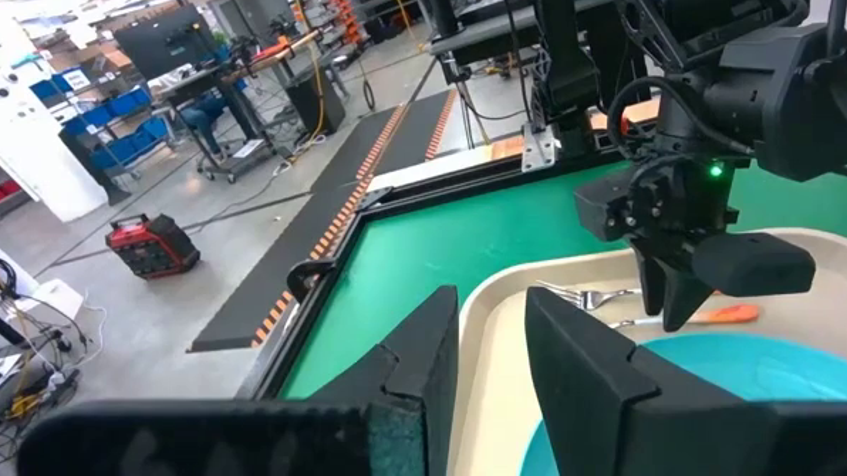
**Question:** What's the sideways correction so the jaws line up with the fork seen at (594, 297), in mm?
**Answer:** 144 mm right

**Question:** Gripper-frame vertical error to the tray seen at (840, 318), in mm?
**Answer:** 150 mm down

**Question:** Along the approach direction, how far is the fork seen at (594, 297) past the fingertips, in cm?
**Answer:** 34.8 cm

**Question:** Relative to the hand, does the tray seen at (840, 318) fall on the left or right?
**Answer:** Right

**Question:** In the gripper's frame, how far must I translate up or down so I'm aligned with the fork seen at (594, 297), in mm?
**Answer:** 190 mm down

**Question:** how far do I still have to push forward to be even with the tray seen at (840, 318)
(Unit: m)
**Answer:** 0.239 m

